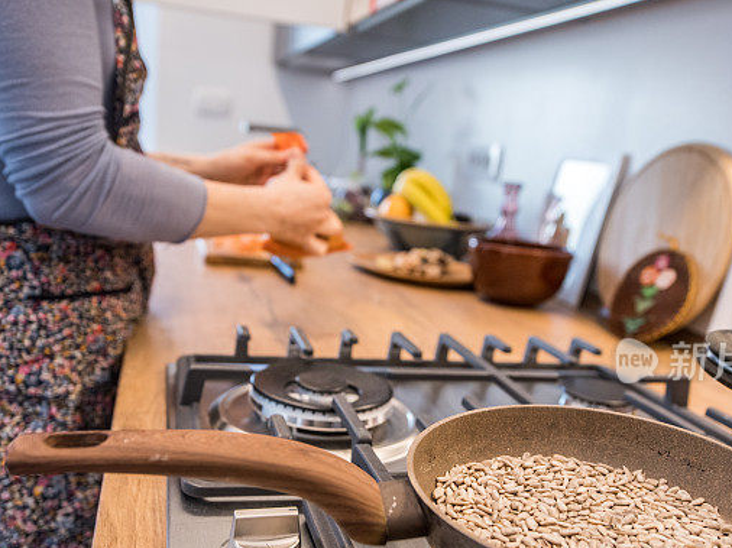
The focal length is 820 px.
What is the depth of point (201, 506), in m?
0.712
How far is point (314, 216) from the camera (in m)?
1.146
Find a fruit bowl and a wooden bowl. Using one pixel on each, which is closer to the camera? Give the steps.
Fruit bowl: at (428, 233), depth: about 181.5 cm
Wooden bowl: at (517, 271), depth: about 144.7 cm
Comparison: 144.7 < 181.5
Closer to the camera: wooden bowl
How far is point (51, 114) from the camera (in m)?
0.876
